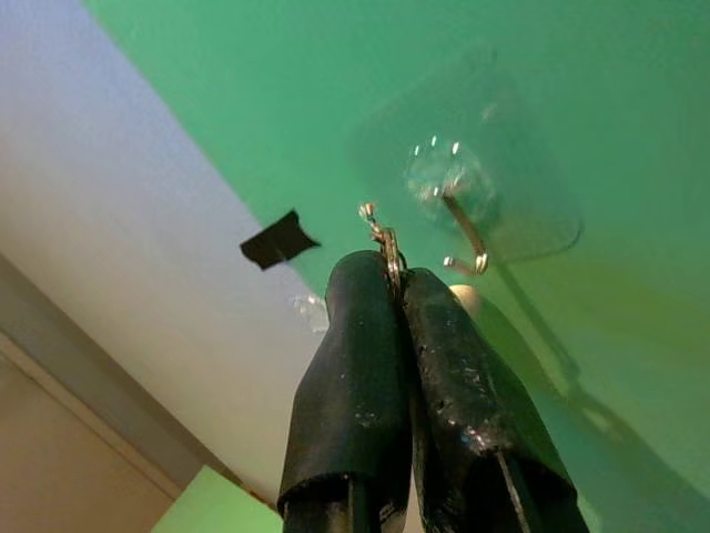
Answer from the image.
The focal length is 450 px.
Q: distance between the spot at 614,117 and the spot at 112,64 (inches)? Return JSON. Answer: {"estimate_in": 8.9}
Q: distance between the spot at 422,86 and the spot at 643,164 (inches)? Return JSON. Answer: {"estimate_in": 2.3}
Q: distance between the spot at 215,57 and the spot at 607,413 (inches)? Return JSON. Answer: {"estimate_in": 7.5}
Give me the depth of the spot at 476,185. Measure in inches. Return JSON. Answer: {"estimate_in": 5.2}
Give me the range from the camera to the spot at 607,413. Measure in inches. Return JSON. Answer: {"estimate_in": 6.0}
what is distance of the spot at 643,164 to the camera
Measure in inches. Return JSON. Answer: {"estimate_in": 4.0}
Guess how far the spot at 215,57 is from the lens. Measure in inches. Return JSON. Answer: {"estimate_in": 6.6}
